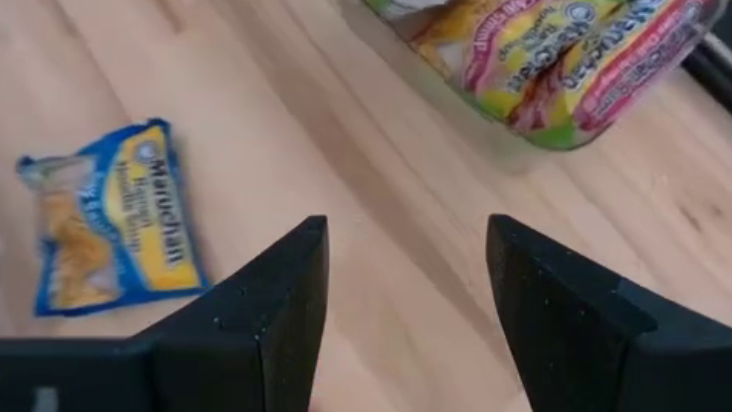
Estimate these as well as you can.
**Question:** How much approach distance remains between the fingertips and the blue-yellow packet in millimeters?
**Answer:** 210 mm

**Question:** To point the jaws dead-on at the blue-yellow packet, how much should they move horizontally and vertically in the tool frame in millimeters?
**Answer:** left 187 mm, then down 127 mm

